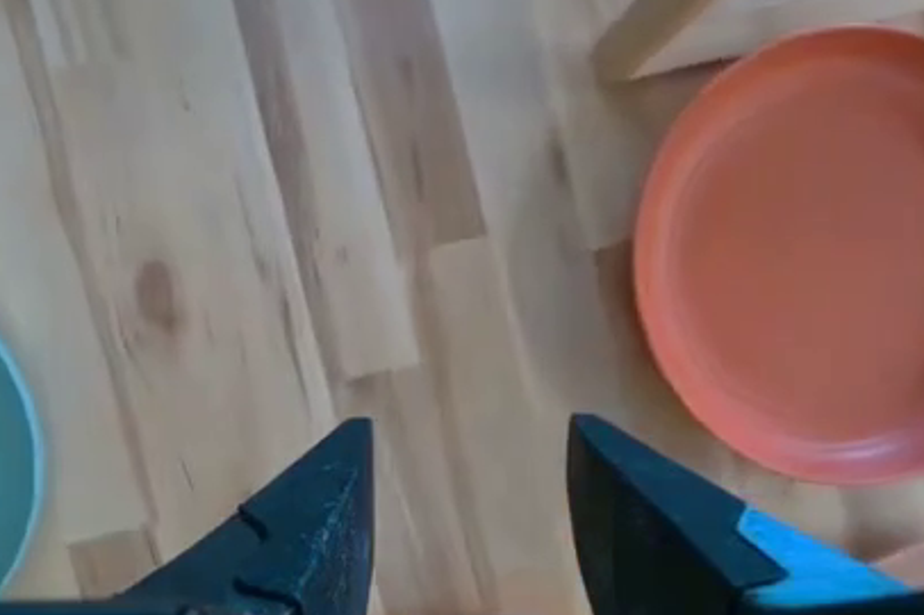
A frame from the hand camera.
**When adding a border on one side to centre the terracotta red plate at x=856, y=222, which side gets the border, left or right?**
right

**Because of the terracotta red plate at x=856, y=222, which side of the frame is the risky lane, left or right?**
right

